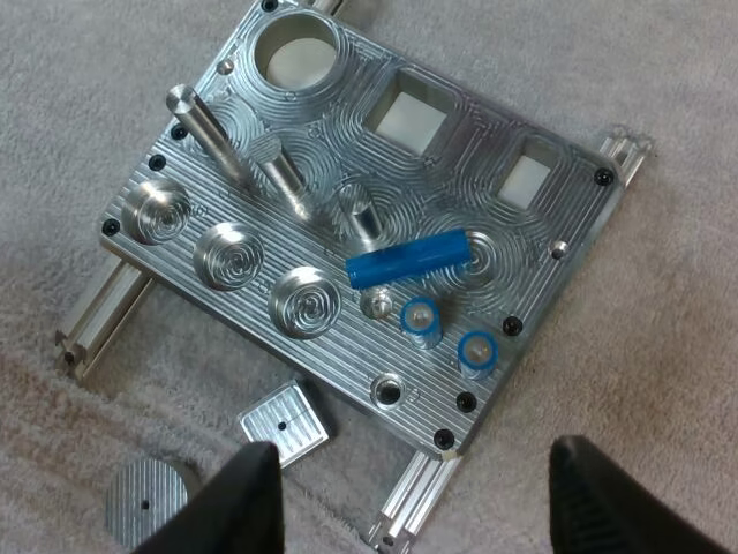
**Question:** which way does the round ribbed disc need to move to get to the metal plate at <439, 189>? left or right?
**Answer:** Right.

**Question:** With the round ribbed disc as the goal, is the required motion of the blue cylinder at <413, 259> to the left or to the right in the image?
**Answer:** Left.

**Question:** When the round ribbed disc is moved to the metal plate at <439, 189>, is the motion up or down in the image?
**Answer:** Up.

